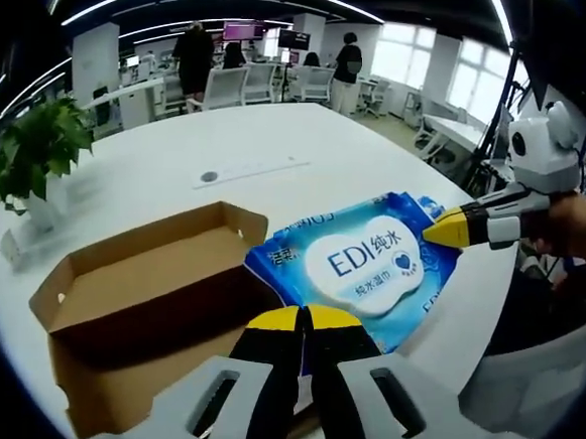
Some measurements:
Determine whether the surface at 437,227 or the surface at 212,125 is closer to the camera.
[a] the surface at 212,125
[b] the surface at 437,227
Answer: b
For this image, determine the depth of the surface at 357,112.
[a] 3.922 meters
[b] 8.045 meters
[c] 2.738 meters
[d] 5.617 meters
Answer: a
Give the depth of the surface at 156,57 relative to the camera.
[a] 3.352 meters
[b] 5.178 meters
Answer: a
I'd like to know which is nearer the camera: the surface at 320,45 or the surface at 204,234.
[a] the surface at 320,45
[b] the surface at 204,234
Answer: b
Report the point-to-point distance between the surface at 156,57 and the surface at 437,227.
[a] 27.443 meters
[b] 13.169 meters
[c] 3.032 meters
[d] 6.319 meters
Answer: d
